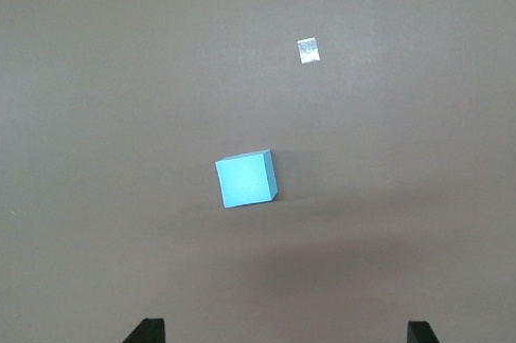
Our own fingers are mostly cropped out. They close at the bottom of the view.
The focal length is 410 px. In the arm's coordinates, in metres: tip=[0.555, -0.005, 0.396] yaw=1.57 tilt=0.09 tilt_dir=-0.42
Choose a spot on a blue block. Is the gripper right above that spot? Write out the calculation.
Blue block: at (248, 182)
Spot straight below the gripper: (316, 170)
Gap right in the image ≈ -0.082 m
Gap up in the image ≈ -0.004 m
Image right, in the arm's axes = (cos(yaw), sin(yaw)) = (cos(1.57), sin(1.57)) = (0.001, 1.000)
Image up, in the arm's axes = (-sin(yaw), cos(yaw)) = (-1.000, 0.001)
Move = gap right · image right + gap up · image up = -0.082 · (0.001, 1.000) + (-0.004) · (-1.000, 0.001) = (0.004, -0.082) m
Goal = tip + move = (0.555, -0.005) + (0.004, -0.082) = (0.559, -0.087) m
Length of the move = √(0.004² + (-0.082)²) = 0.082 m
Lined up (within 0.02 m)? 0.082 ≥ 0.02, so no
